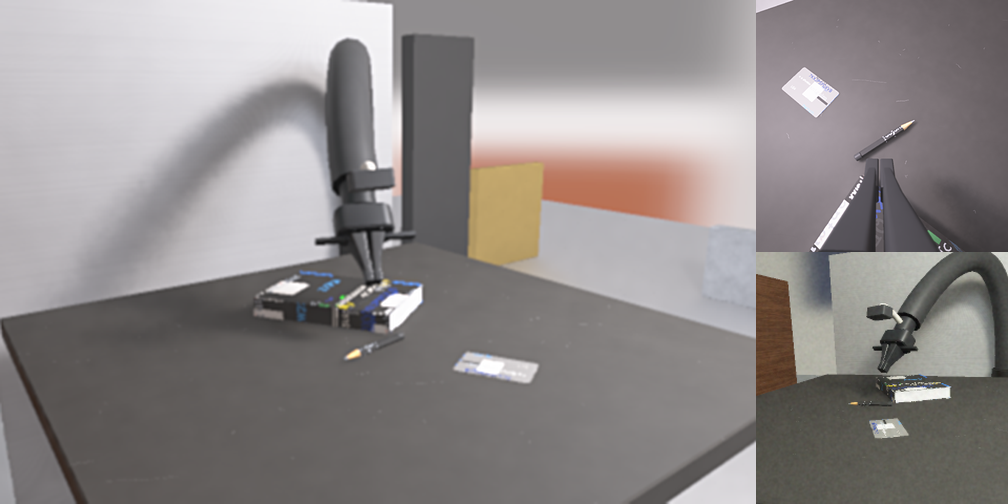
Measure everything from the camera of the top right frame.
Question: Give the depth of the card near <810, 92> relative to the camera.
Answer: 210 millimetres

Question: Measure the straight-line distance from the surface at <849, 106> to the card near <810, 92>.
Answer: 72 millimetres

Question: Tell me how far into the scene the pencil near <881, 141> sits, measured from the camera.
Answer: 181 millimetres

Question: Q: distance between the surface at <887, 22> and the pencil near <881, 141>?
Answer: 229 millimetres

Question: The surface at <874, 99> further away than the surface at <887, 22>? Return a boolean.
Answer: False

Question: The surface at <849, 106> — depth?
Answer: 204 millimetres

